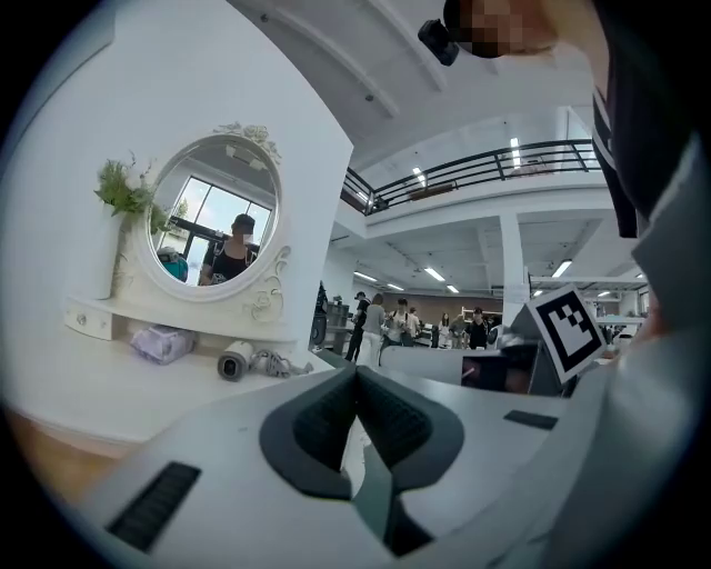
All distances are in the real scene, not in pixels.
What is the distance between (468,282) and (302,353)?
5.657 metres

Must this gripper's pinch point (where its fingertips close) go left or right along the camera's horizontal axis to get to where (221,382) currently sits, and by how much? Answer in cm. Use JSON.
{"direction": "left", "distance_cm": 29.8}

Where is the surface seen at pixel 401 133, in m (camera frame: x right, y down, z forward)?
(1.142, -3.490, 3.112)

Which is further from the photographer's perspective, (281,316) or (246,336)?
(281,316)

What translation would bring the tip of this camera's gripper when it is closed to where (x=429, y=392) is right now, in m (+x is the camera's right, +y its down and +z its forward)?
(0.028, -0.001, -0.043)

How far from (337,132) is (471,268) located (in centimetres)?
453.3

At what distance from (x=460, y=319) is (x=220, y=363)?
5849 mm

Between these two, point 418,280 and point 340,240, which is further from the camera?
point 418,280

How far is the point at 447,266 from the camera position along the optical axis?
420.8 centimetres

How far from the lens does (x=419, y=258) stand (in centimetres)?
423.4

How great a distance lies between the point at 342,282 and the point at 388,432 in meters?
4.450

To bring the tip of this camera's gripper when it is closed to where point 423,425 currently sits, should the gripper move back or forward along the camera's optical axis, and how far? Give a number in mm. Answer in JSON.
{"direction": "back", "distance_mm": 61}

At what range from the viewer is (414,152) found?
3.465 meters

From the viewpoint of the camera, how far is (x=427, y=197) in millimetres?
2617

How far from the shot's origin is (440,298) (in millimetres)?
5054

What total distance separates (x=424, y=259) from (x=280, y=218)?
4.219 meters

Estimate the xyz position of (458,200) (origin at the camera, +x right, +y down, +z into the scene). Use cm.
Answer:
(150.2, -116.6, 203.5)

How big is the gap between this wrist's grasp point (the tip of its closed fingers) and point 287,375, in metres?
0.389

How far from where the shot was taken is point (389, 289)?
4.846 meters

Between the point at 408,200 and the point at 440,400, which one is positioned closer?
the point at 440,400

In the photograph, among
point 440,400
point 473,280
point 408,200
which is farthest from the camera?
point 473,280

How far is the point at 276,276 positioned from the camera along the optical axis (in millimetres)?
594

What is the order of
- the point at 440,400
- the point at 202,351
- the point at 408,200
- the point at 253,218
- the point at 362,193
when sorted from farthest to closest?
the point at 362,193
the point at 408,200
the point at 253,218
the point at 202,351
the point at 440,400

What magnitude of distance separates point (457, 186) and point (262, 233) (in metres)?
3.183

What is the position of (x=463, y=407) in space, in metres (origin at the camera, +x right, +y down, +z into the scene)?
(0.046, 0.052, 0.052)

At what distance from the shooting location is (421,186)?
9.714ft

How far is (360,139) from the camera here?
356.2cm
